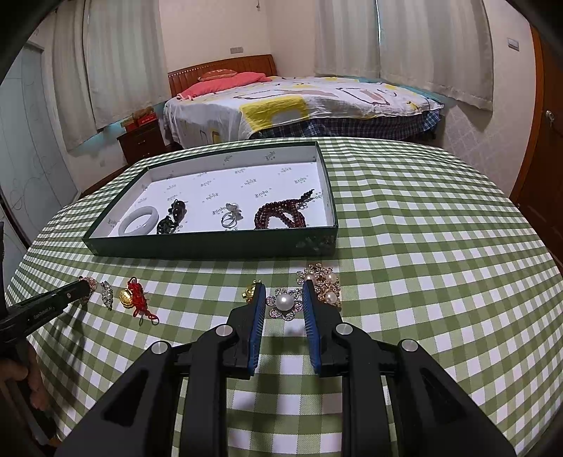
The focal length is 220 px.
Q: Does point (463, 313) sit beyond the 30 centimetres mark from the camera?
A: No
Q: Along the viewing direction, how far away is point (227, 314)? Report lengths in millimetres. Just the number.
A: 159
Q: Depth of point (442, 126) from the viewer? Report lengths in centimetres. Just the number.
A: 110.3
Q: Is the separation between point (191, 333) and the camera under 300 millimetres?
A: Yes
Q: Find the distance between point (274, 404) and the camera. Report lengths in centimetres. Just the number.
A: 10.6
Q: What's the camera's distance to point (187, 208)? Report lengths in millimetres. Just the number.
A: 277
